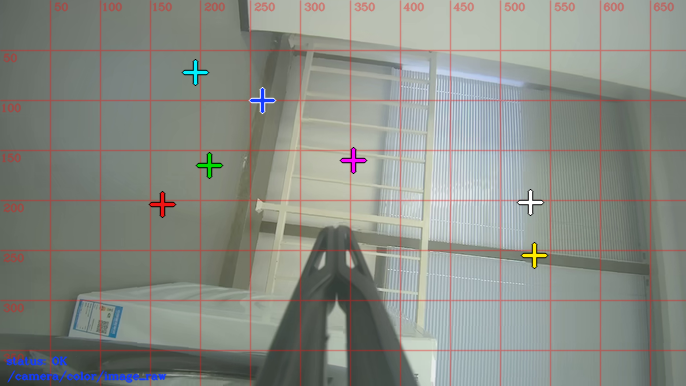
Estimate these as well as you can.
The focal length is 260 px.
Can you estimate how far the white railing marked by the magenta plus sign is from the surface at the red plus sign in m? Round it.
0.9 metres.

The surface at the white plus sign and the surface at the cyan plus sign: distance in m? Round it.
1.6 metres.

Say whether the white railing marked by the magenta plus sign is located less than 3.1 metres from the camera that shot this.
Yes.

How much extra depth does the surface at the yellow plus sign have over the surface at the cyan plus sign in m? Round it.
0.5 metres.

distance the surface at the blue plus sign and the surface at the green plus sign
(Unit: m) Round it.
0.5 metres.

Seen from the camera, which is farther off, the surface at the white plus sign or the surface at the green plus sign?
The surface at the white plus sign.

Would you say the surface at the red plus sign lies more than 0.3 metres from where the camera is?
Yes.

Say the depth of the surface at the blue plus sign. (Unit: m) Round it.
1.3 metres.

